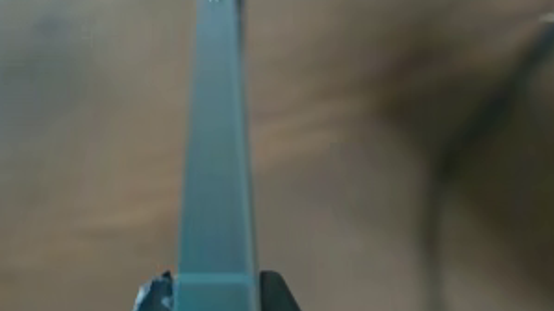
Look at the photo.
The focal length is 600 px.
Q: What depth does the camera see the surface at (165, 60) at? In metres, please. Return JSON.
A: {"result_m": 0.449}
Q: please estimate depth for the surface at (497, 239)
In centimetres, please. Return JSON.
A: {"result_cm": 30.4}
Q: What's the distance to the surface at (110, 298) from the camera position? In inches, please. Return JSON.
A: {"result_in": 15.0}
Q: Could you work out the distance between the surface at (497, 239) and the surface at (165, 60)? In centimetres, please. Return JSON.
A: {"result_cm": 26.4}
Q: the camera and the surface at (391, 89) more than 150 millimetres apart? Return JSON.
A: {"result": true}
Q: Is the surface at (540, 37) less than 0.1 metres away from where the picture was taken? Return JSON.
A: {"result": false}
